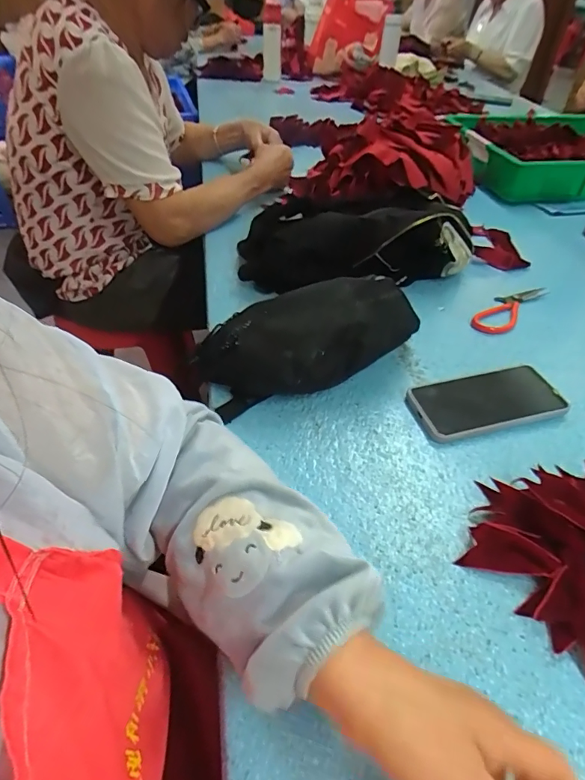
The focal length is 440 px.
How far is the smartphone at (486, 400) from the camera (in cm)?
49.8
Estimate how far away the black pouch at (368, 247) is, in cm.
69.0
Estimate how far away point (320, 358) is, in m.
0.464
